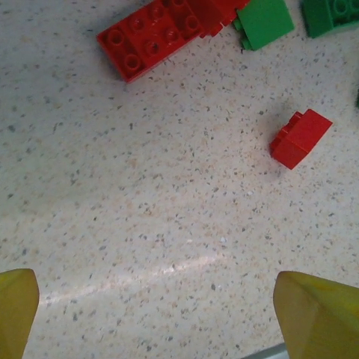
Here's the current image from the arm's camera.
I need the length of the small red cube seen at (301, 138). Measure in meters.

0.042 meters

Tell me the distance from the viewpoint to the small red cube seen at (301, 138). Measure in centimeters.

19.8 centimeters

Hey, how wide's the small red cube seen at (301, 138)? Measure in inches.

1.0 inches

